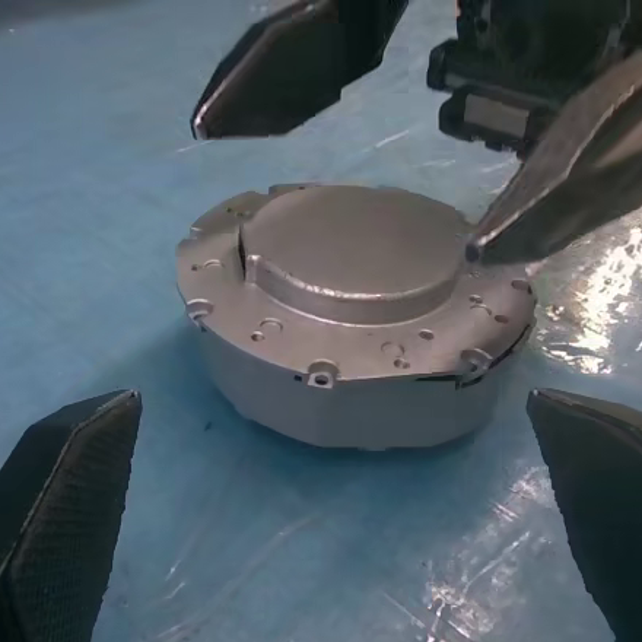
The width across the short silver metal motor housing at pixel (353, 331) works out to 0.080 meters.
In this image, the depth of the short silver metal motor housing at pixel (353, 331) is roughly 0.130 meters.
